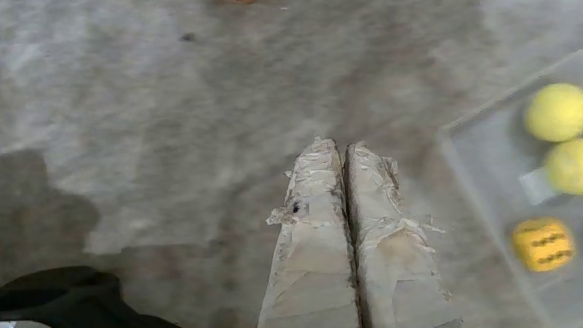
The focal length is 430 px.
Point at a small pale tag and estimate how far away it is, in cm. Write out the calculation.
Position in the image: (535, 185)
Edges: (531, 171), (545, 201)
Size in the image = √((545 - 531)² + (201 - 171)²) = 33 px
True size ≈ 4.1 cm
Distance from the camera = focal length · true size / size in the image = 430 · 4.1 / 33 = 53.4 cm
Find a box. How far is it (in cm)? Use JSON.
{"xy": [477, 153], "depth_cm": 53.0}
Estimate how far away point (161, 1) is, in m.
0.540
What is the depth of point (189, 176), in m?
0.555
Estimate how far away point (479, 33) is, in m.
0.520
